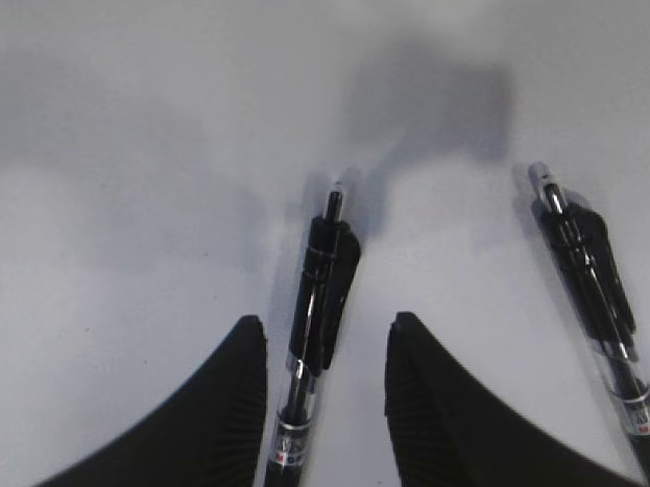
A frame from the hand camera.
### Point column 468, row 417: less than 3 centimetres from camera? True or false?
False.

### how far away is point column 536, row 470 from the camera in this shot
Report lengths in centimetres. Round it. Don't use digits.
Six centimetres.

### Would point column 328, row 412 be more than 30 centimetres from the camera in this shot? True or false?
False.

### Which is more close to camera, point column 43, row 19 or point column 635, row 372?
Point column 43, row 19.

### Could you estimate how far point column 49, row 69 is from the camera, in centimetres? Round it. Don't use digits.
Fourteen centimetres.

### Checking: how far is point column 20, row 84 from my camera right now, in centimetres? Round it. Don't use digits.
Fourteen centimetres.

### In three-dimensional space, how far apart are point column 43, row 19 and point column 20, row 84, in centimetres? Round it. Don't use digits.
Two centimetres.

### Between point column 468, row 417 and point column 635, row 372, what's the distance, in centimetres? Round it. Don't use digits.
Twelve centimetres.

